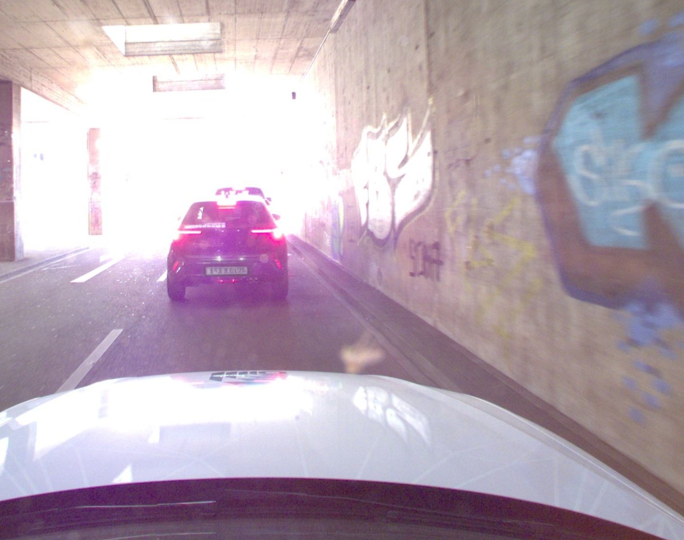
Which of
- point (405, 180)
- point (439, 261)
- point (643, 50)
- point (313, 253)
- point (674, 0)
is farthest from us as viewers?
point (313, 253)

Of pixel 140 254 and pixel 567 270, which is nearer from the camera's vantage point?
pixel 567 270

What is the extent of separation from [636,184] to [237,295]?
4763 millimetres

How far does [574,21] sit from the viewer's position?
9.91 feet

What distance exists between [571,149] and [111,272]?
8.32 meters

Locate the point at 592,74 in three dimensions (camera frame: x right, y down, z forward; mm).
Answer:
(1404, -1130, 2933)

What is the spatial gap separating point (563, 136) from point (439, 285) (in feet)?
7.43

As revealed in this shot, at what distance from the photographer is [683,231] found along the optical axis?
2569 mm

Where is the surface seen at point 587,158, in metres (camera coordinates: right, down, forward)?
(1.40, -0.67, 3.06)

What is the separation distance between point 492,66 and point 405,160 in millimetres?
2062

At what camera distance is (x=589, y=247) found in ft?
10.4

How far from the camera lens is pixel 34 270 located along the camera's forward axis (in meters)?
8.81

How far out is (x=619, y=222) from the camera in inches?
115

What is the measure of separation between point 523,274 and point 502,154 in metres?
0.90

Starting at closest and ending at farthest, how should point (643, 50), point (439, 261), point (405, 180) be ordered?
point (643, 50), point (439, 261), point (405, 180)

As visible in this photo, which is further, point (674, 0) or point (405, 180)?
point (405, 180)

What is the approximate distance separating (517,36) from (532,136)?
0.74 metres

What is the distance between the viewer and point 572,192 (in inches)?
127

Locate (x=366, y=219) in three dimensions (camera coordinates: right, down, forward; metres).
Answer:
(0.34, -0.81, 7.67)

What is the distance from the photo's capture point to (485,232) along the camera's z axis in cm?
427

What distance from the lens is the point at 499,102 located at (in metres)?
3.86

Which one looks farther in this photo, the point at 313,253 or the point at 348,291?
the point at 313,253

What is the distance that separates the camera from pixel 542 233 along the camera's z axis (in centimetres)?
358
